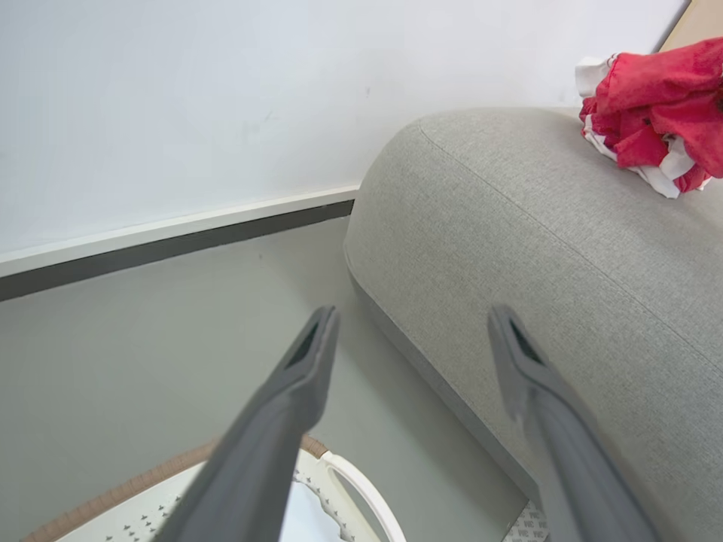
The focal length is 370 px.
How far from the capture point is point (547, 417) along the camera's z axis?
0.07 meters

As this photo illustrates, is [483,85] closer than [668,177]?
No

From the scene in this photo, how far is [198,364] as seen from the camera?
51.0 cm

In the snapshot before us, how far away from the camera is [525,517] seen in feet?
1.48

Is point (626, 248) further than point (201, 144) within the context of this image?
No

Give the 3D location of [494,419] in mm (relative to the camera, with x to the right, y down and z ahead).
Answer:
(151, 169, 396)

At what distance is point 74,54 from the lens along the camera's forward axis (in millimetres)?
400

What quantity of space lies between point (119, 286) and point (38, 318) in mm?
100

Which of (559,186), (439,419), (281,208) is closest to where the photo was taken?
(559,186)

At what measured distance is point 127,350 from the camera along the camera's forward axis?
0.50 metres

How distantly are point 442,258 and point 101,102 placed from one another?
41.8cm

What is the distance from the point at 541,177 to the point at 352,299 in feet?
1.25

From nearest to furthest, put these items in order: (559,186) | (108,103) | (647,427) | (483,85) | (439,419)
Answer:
(647,427) < (559,186) < (108,103) < (439,419) < (483,85)

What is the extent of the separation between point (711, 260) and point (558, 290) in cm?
15.4

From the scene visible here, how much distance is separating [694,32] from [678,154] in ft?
4.06

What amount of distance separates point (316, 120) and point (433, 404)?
492 mm

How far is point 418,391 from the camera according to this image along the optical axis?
0.55 m

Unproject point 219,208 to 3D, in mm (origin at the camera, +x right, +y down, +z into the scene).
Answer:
(-227, -100, 629)

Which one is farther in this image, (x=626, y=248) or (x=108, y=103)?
(x=108, y=103)

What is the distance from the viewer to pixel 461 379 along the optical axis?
419 millimetres

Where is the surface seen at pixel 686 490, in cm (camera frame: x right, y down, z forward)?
(26.6, 18.1, 25.6)

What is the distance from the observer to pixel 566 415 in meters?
0.06

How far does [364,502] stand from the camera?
11.78 inches
